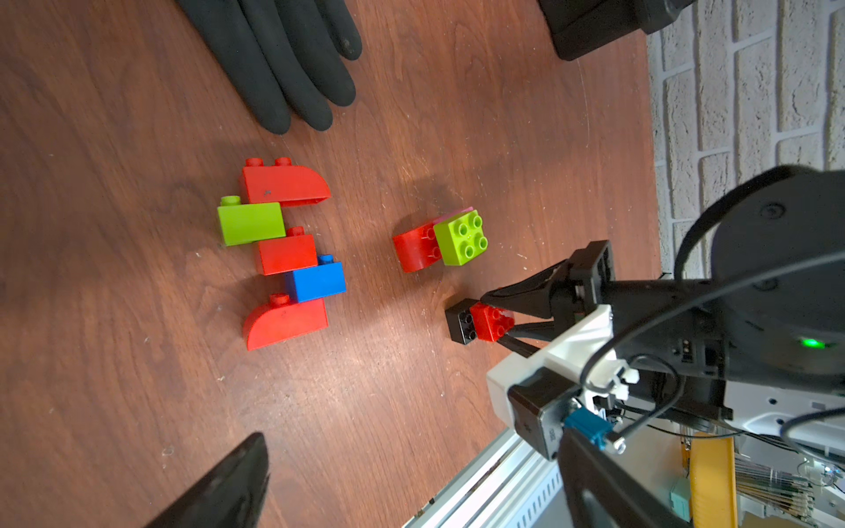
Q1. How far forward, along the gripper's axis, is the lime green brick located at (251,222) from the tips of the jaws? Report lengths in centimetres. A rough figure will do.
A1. 10 centimetres in the pointing direction.

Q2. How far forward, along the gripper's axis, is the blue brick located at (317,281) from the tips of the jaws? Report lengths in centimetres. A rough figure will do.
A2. 10 centimetres in the pointing direction.

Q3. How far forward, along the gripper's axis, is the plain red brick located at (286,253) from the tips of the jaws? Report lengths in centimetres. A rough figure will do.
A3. 10 centimetres in the pointing direction.

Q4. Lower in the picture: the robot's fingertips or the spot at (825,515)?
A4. In the picture, the spot at (825,515) appears lower than the robot's fingertips.

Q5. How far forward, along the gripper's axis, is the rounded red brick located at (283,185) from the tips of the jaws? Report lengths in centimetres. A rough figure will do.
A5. 12 centimetres in the pointing direction.

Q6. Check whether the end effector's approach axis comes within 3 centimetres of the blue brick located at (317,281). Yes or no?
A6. no

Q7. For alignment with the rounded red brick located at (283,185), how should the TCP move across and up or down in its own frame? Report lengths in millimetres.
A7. Shift 79 millimetres to the left and 51 millimetres up.

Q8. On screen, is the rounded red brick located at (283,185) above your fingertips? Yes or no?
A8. Yes.

